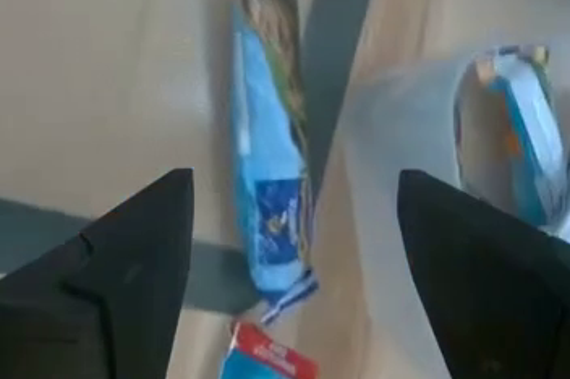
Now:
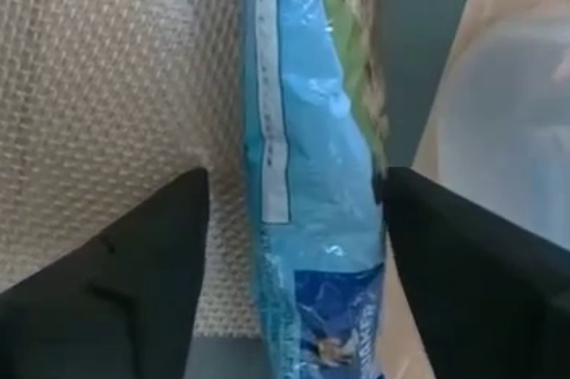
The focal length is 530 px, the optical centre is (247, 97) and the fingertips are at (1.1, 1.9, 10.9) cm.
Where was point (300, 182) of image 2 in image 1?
[255, 133]
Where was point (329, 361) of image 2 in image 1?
[274, 230]
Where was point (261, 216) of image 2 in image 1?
[238, 151]
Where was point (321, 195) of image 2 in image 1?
[265, 139]
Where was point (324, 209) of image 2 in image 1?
[268, 146]
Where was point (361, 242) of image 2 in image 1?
[287, 163]
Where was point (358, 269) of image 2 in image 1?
[288, 177]
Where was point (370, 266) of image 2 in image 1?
[292, 177]
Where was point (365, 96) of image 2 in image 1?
[285, 92]
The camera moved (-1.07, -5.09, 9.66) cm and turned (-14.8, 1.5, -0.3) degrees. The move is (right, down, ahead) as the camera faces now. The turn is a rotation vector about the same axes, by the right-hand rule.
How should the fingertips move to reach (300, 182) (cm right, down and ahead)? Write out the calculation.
Same point in image 1: (255, 133)
Lens distortion: small
With the camera's turn undone = (255, 133) rotated by (14.8, -1.5, 0.3) degrees = (241, -5)
Parallax in y = -5 − 182 = -187 px
Pixels from centre = -5 − 97 = -102 px
Depth = (focal length × move down − pixels from centre × move ahead) / parallax = (530 × (-5.09) − (-102) × 9.66) / (-187) = (-2697.7 − (-985.32)) / (-187) = -1712.38 / (-187) = 9.2 cm
Right of the camera = (x − centre x) × depth / focal length = (300 − 247) × 9.2 / 530 = 0.9 cm
Down from the camera = (y − centre y) × depth / focal length = (182 − 97) × 9.2 / 530 = 1.5 cm
From the fingertips = (right, down, depth) − fingertips = (0.9, 1.5, 9.2) − (1.1, 1.9, 10.9) = (-0.2, -0.4, -1.7) cm
Is that point where the fingertips would close? yes
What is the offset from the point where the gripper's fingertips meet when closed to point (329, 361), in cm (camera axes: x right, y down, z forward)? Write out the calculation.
Same point in image 1: (274, 230)
Lens distortion: small
With the camera's turn undone = (274, 230) rotated by (14.8, -1.5, 0.3) degrees = (259, 90)
Parallax in y = 90 − 361 = -271 px
Pixels from centre = 90 − 97 = -7 px
Depth = (focal length × move down − pixels from centre × move ahead) / parallax = (530 × (-5.09) − (-7) × 9.66) / (-271) = (-2697.7 − (-67.62)) / (-271) = -2630.08 / (-271) = 9.7 cm
Right of the camera = (x − centre x) × depth / focal length = (329 − 247) × 9.7 / 530 = 1.5 cm
Down from the camera = (y − centre y) × depth / focal length = (361 − 97) × 9.7 / 530 = 4.8 cm
From the fingertips = (right, down, depth) − fingertips = (1.5, 4.8, 9.7) − (1.1, 1.9, 10.9) = (0.4, 2.9, -1.2) cm
Is that point where the fingertips would close? no
